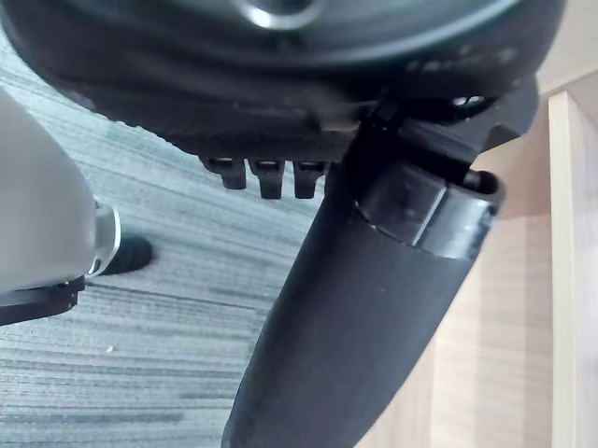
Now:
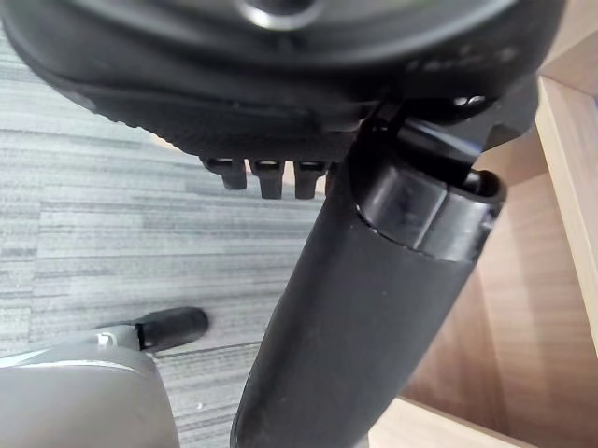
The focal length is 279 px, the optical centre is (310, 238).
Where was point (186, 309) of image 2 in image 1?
[127, 239]
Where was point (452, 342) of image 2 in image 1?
hidden
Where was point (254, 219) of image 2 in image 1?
hidden
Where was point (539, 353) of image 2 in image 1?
[475, 386]
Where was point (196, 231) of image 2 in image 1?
[165, 161]
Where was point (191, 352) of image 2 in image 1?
[117, 288]
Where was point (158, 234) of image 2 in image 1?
[120, 150]
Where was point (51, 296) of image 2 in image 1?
out of view
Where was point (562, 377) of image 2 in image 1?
[492, 415]
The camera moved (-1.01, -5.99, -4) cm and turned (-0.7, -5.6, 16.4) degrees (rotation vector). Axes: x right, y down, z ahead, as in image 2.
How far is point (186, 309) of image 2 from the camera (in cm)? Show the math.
Same point in image 1: (127, 239)
Lens distortion: small
Corrected for the turn = (127, 239) rotated by (0.7, 5.6, -16.4) degrees = (170, 281)
Parallax in y = 281 − 309 = -28 px
Pixels from centre = 281 − 238 = 43 px
Depth = (focal length × move down − pixels from centre × move ahead) / parallax = (279 × (-5.99) − 43 × (-4)) / (-28) = (-1671.21 − (-172)) / (-28) = -1499.21 / (-28) = 53.5 cm
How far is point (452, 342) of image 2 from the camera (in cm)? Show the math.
Same point in image 1: hidden, so can't triangulate
Estimated depth ≈ 69.5 cm
